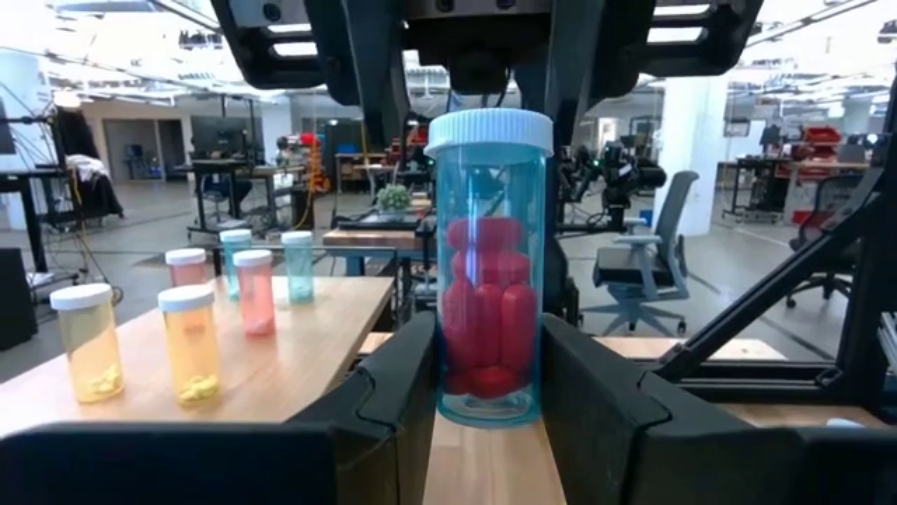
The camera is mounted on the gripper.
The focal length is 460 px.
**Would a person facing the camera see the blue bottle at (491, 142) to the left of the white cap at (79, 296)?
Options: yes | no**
yes

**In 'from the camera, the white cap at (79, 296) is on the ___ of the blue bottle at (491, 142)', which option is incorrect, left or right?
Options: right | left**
right

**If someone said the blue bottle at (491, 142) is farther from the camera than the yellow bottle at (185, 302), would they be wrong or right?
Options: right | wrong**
wrong

